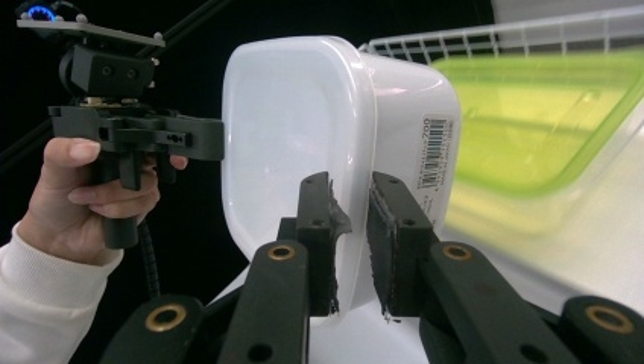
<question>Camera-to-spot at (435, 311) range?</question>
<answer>7.0cm</answer>
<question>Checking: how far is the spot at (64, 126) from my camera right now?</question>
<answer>22.1cm</answer>
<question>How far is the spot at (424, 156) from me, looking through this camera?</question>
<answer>12.6cm</answer>
